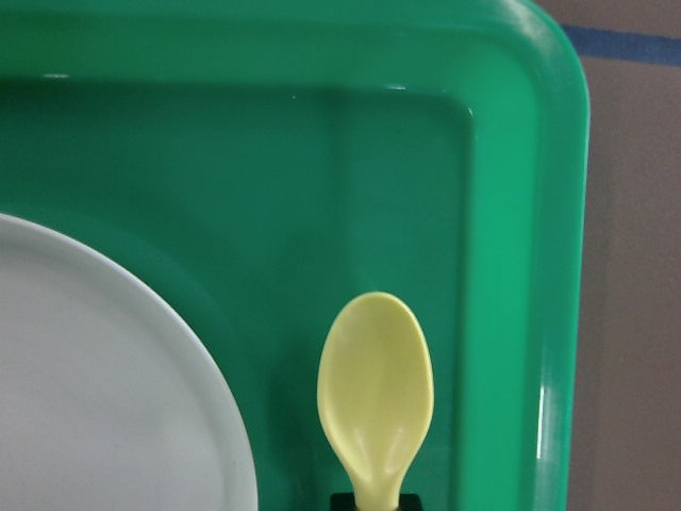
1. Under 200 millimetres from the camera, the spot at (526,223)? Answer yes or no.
Yes
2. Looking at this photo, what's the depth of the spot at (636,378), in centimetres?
18.6 centimetres
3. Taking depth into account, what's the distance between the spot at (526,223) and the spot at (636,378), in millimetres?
86 millimetres
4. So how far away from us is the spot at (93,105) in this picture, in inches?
6.2 inches
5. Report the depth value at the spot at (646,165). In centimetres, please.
17.8 centimetres
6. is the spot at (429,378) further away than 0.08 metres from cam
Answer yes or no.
Yes
